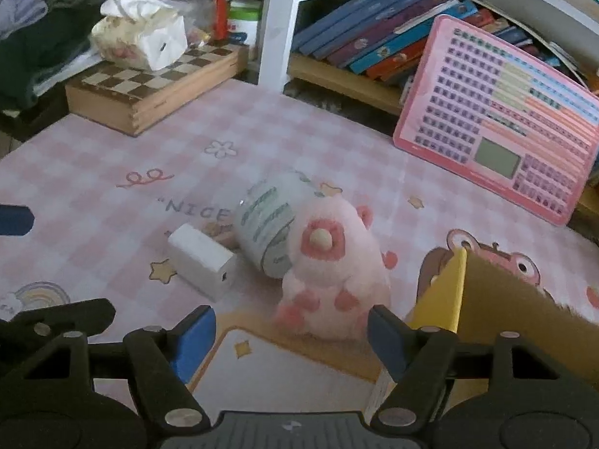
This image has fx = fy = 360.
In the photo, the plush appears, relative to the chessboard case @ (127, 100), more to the right.
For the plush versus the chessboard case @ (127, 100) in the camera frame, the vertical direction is down.
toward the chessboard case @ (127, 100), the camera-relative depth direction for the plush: farther
